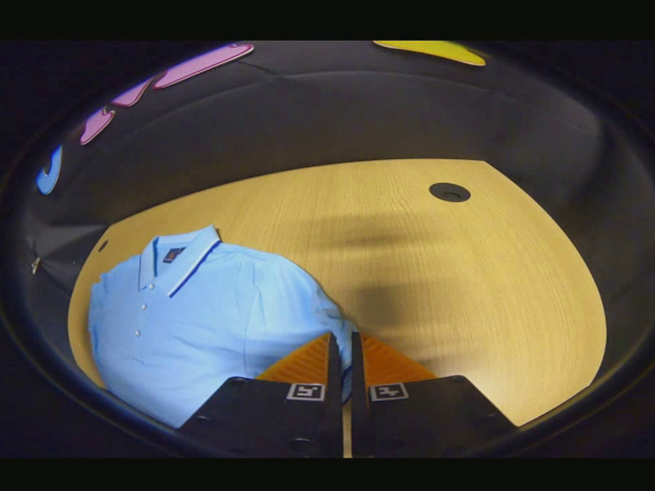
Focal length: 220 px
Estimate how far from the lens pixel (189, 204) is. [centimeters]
40.9 cm.
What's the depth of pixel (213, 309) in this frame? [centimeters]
19.6 cm.
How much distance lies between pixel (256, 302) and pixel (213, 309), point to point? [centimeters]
5.3 cm.
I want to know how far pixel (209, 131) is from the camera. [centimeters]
29.8 cm.
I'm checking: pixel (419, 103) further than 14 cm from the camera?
Yes.
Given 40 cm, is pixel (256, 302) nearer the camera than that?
Yes.
